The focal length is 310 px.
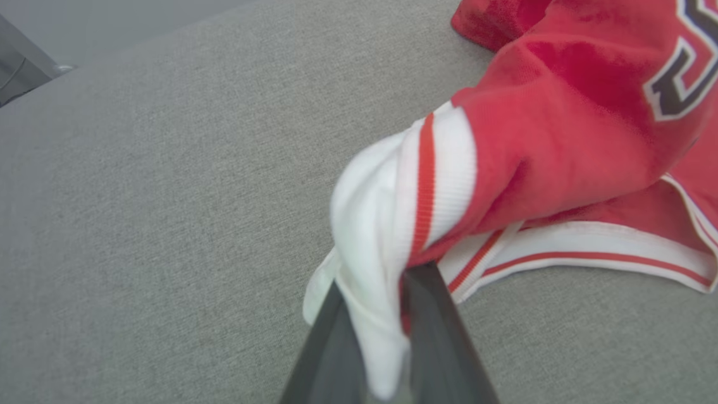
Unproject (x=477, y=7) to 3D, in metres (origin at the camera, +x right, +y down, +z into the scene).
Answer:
(0.077, -0.127, 0.193)

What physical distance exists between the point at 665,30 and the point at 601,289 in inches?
4.62

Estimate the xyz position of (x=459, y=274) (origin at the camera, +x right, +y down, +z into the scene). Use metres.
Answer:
(0.043, 0.031, 0.129)

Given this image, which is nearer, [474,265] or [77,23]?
[474,265]

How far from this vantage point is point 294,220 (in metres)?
0.177

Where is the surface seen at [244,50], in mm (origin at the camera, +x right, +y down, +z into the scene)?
(-92, -123, 251)

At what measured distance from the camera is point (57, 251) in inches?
7.56

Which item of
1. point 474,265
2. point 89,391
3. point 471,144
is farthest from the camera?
point 89,391

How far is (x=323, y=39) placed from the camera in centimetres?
24.3

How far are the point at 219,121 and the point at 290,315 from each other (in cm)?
14.2

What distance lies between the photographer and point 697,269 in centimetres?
14.0

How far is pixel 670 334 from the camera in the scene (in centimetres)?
13.6

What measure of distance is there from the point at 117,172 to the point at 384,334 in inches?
8.80

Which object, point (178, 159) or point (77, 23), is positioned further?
point (77, 23)

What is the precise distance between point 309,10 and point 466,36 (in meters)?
0.138

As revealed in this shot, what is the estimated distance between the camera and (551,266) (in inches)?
5.97

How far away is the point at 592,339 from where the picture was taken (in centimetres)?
13.9

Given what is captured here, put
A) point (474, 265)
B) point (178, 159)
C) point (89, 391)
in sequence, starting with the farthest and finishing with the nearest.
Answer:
point (178, 159) > point (89, 391) > point (474, 265)

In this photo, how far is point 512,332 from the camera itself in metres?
0.143

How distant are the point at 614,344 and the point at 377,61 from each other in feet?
0.721

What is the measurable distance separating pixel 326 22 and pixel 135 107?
16.3 centimetres

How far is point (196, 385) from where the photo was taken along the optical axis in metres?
0.150

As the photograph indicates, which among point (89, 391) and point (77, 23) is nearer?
point (89, 391)
